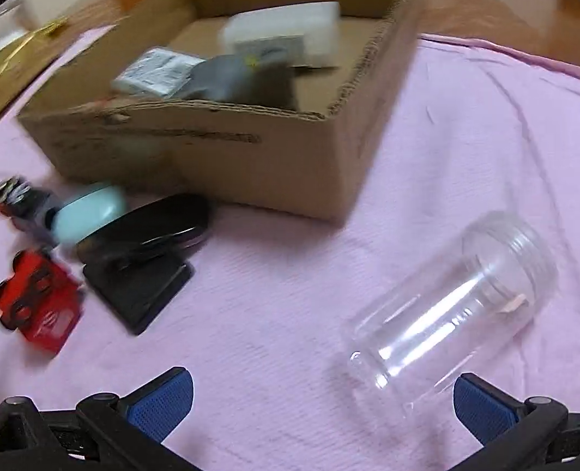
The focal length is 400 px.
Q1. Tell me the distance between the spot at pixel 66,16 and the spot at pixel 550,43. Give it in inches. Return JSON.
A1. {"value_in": 31.6}

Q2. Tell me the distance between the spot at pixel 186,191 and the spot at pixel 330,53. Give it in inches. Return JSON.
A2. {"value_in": 5.5}

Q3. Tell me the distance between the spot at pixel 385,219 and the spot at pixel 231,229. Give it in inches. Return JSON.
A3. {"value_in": 3.5}

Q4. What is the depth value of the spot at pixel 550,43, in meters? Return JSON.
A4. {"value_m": 0.319}

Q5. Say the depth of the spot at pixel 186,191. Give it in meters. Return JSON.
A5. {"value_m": 0.253}

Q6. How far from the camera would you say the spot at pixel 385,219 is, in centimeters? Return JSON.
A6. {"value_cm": 22.6}

